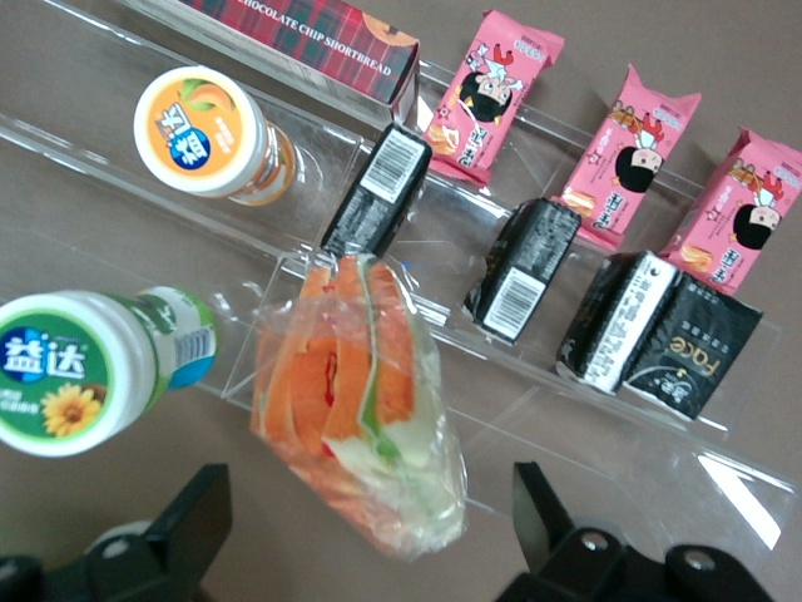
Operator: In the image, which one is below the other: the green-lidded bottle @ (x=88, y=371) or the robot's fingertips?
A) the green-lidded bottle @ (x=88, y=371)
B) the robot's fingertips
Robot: B) the robot's fingertips
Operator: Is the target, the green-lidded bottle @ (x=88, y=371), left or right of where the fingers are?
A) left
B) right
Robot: A) left
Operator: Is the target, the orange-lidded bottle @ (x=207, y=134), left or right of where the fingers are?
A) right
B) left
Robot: B) left
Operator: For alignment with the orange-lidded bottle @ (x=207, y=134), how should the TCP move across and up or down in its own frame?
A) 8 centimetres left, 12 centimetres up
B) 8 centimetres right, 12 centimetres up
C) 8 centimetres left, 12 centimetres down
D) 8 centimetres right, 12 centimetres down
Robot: A) 8 centimetres left, 12 centimetres up
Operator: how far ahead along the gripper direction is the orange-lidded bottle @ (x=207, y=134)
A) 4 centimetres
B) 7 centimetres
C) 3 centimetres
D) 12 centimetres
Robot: B) 7 centimetres
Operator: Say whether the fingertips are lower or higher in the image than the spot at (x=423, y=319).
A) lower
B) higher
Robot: A) lower
